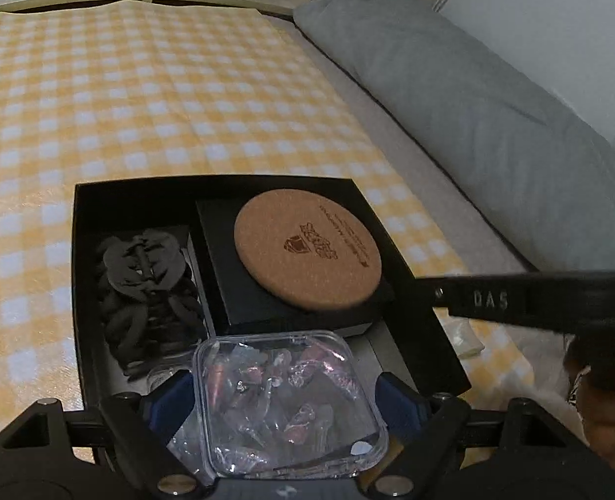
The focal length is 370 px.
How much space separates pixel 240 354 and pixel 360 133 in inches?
15.77

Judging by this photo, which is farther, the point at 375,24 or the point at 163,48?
the point at 375,24

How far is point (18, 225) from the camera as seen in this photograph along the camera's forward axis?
0.701 ft

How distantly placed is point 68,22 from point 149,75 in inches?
8.50

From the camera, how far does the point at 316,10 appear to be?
1.977 ft

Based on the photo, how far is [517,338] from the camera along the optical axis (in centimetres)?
35.6

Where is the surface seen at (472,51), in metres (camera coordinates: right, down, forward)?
(0.319, -0.390, 0.583)

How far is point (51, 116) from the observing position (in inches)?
11.20

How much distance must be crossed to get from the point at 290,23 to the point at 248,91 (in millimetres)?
357

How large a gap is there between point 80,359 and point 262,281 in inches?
4.10

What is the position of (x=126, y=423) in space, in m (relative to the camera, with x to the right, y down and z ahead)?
(-0.045, 0.042, 0.076)

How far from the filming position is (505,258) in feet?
1.49

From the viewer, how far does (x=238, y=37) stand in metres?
0.52

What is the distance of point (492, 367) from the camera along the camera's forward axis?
0.30m

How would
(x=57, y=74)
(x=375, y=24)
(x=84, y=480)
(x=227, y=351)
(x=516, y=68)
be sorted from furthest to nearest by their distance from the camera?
(x=516, y=68)
(x=375, y=24)
(x=57, y=74)
(x=227, y=351)
(x=84, y=480)

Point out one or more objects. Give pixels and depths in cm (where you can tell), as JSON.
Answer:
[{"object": "cork coaster", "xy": [309, 250], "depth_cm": 22.4}, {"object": "clear plastic case", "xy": [291, 406]}]

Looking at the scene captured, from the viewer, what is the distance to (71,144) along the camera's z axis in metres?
0.28

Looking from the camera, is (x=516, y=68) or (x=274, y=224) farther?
(x=516, y=68)
